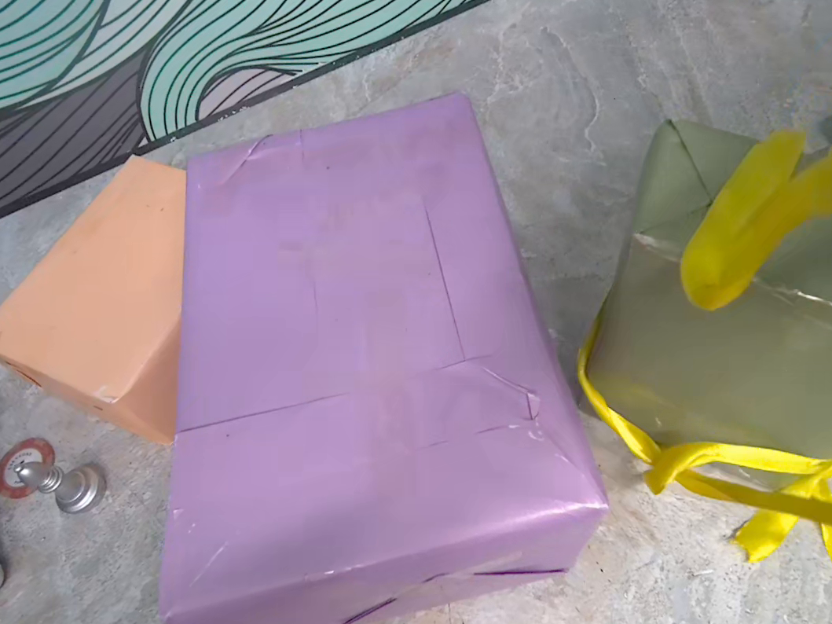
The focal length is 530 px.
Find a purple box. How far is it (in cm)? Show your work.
Location: (387, 477)
Edges: (178, 414), (540, 324)
Apparent span = sqrt((540 - 178)**2 + (414 - 324)**2) = 373 px
Actual span ~ 16.0 cm
Depth = focal length * actual span / apparent span = 530 * 16.0 / 373 = 22.7 cm
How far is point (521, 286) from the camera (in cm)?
24.4
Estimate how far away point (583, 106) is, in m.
0.487
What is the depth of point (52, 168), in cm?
50.9
